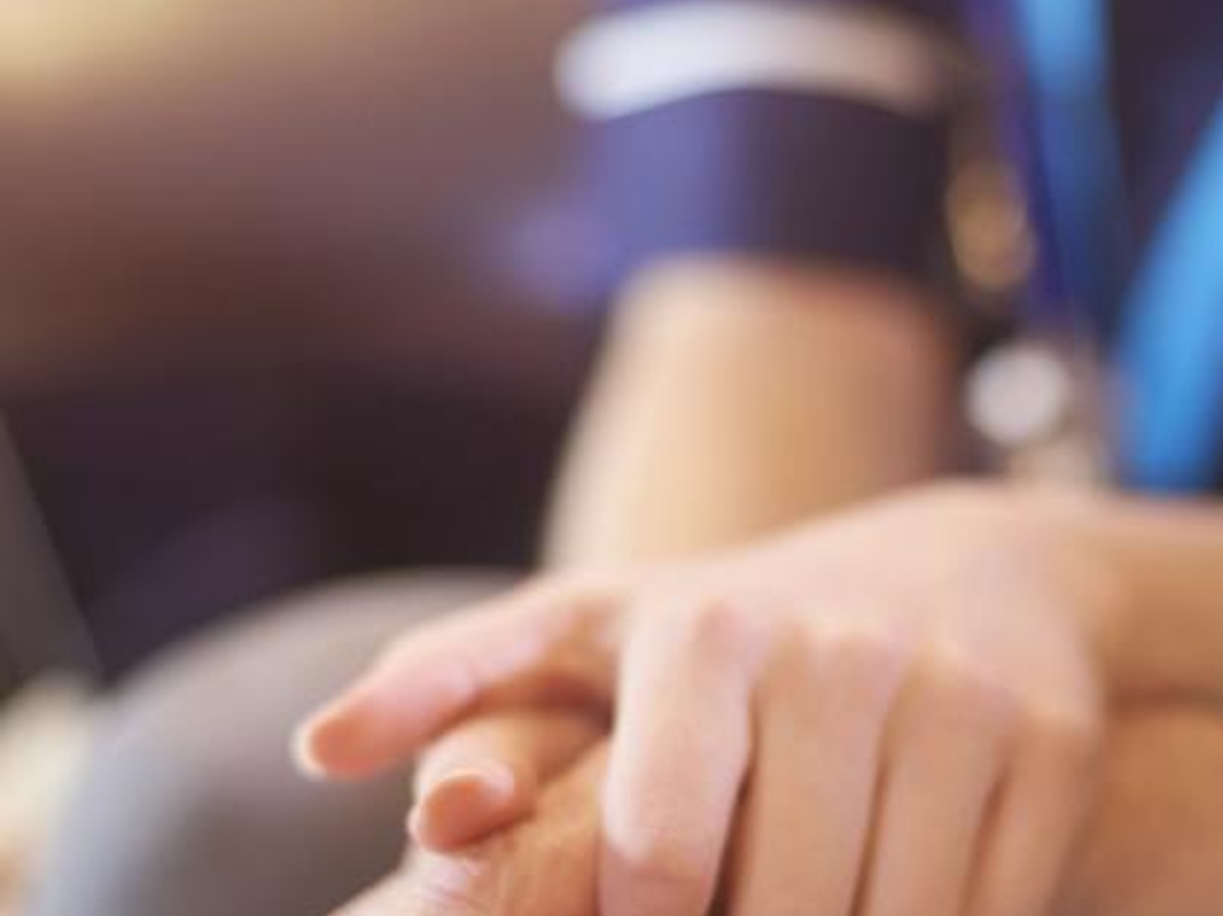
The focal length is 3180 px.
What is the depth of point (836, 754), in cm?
73.7
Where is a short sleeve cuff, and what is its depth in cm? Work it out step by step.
Position in the image: (774, 182)
Endpoints: (599, 173), (941, 188)
Span in the image = √((941 − 599)² + (188 − 173)²) = 342 px
Actual span ≈ 11.5 cm
Depth = focal length × actual span ÷ span in the image = 3180 × 11.5 ÷ 342 = 106.9 cm
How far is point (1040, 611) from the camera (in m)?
0.80
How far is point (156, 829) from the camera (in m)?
0.88
